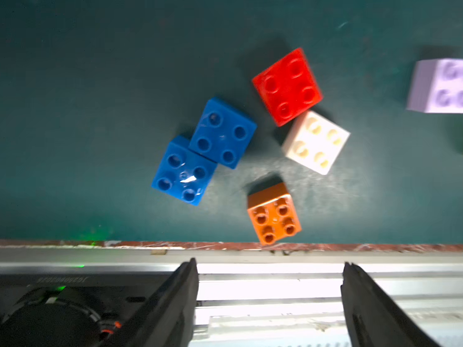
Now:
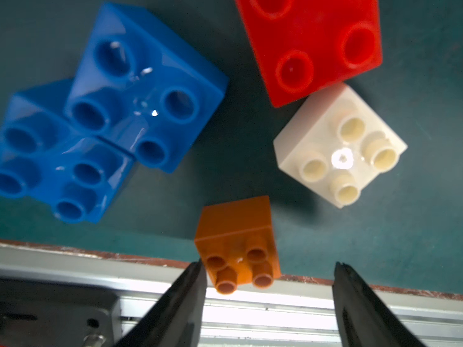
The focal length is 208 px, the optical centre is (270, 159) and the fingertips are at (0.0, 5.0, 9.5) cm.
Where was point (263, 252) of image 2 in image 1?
[287, 208]
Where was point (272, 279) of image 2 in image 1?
[296, 227]
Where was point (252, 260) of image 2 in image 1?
[281, 215]
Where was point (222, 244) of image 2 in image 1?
[263, 208]
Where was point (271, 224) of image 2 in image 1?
[289, 193]
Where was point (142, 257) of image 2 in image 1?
[210, 243]
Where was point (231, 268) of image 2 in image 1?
[270, 224]
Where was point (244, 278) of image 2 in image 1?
[279, 231]
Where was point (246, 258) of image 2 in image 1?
[278, 215]
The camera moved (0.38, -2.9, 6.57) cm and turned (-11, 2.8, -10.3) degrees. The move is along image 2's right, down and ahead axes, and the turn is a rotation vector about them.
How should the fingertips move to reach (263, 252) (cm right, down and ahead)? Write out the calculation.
Match in image 1: (287, 208)
Lens distortion: small
Without the rotation = (287, 208) rotated by (11, -2.8, 10.3) degrees = (271, 169)
Shift in y = 169 - 252 = -83 px
Pixels from centre = 169 - 159 = 10 px
Depth = (focal length × move down - pixels from centre × move ahead) / shift = (208 × (-2.9) - 10 × 6.57) / (-83) = (-603.2 - 65.7) / (-83) = -668.9 / (-83) = 8.1 cm
Right of the camera ≈ -0.3 cm
Down from the camera ≈ 3.4 cm
Offset = (right, down, depth) - fingertips = (-0.3, 3.4, 8.1) - (0.0, 5.0, 9.5) = (-0.3, -1.6, -1.4) cm
Between the fingers? no
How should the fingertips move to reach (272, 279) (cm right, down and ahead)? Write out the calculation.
Match in image 1: (296, 227)
Lens distortion: small
Without the rotation = (296, 227) rotated by (11, -2.8, 10.3) degrees = (276, 187)
Shift in y = 187 - 279 = -92 px
Pixels from centre = 187 - 159 = 28 px
Depth = (focal length × move down - pixels from centre × move ahead) / shift = (208 × (-2.9) - 28 × 6.57) / (-92) = (-603.2 - 183.96) / (-92) = -787.16 / (-92) = 8.6 cm
Right of the camera ≈ 0.1 cm
Down from the camera ≈ 4.6 cm
Offset = (right, down, depth) - fingertips = (0.1, 4.6, 8.6) - (0.0, 5.0, 9.5) = (0.1, -0.4, -0.9) cm
Between the fingers? yes
